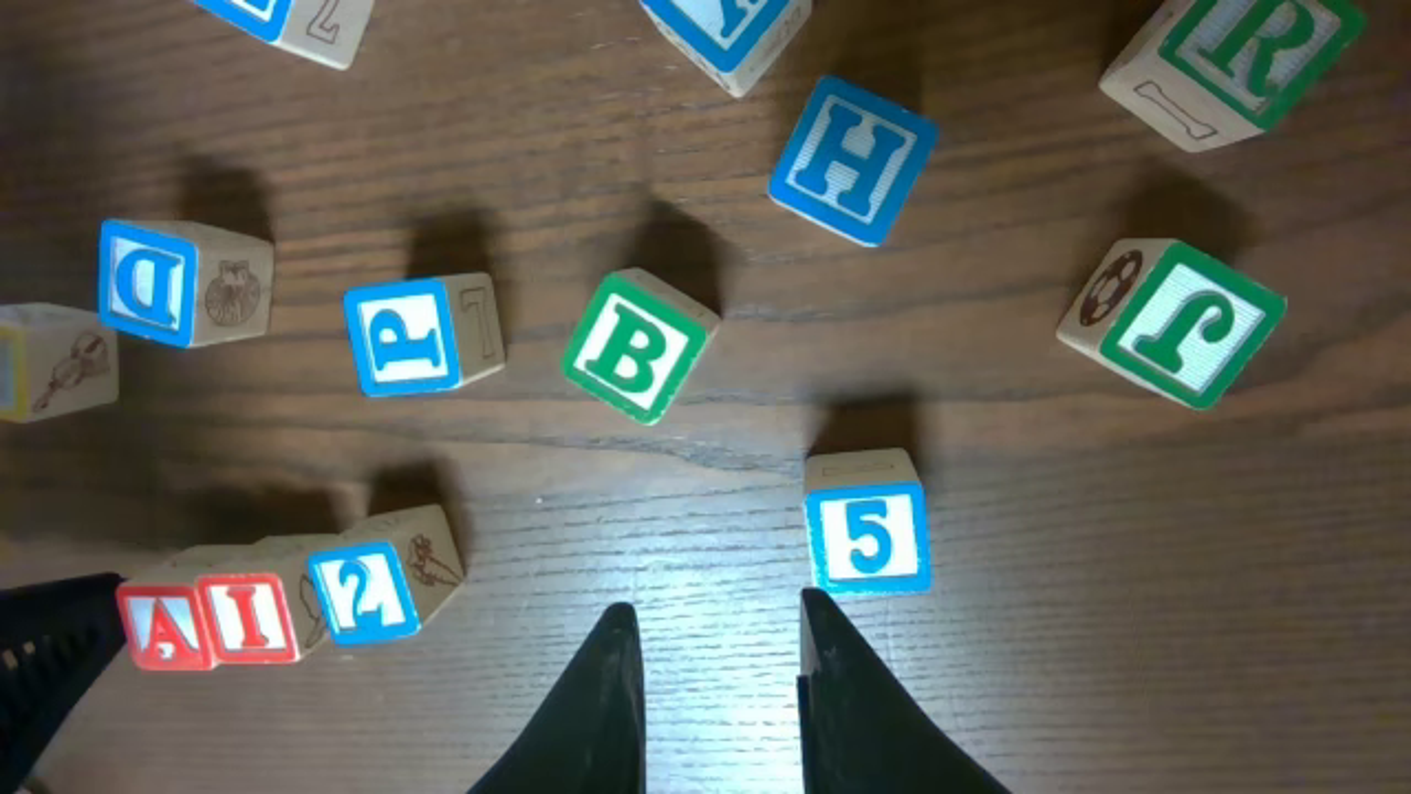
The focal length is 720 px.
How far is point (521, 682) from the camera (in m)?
0.244
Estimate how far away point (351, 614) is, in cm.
21.1
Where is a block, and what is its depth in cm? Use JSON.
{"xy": [644, 334], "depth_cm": 18.1}
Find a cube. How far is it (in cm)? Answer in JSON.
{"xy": [860, 146], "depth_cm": 16.4}
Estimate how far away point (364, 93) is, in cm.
20.8
